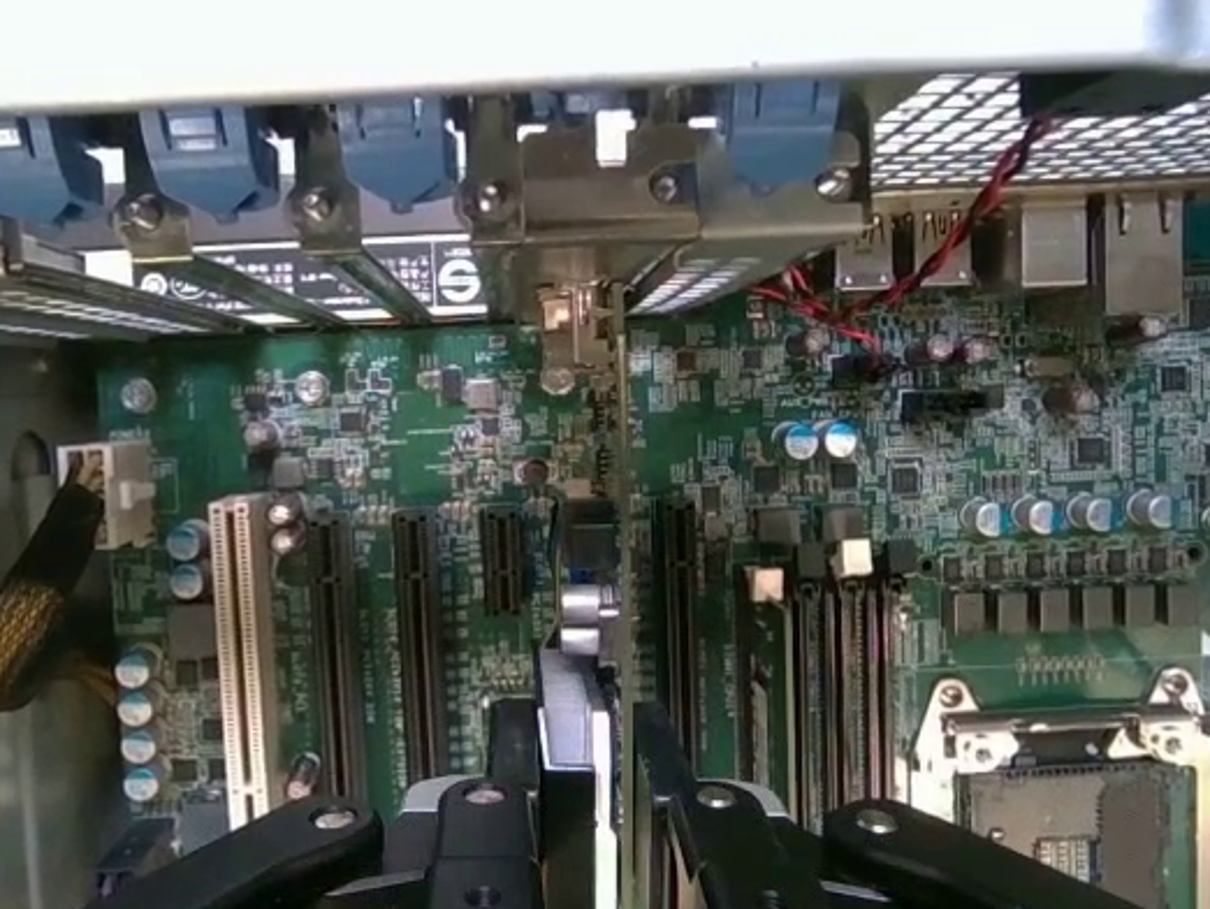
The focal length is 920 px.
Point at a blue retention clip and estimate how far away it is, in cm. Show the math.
Location: (392, 142)
Edges: (345, 160), (453, 145)
Size in pixels = √((453 - 345)² + (160 - 145)²) = 109 px
Physical size ≈ 1.2 cm
Distance from the camera = focal length · physical size / size in pixels = 920 · 1.2 / 109 = 10.1 cm
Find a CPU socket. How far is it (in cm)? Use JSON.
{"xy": [1069, 798], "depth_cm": 22.1}
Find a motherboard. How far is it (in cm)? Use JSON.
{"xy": [861, 580], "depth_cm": 21.4}
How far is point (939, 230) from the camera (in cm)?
20.0
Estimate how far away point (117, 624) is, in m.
0.221
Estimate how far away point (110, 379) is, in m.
0.218
